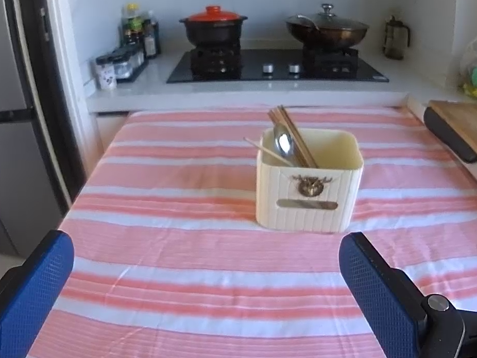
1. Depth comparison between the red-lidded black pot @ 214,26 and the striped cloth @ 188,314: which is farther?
red-lidded black pot
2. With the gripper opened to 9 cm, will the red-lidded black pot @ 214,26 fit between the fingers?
No.
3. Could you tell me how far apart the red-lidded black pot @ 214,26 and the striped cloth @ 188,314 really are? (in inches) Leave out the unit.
36
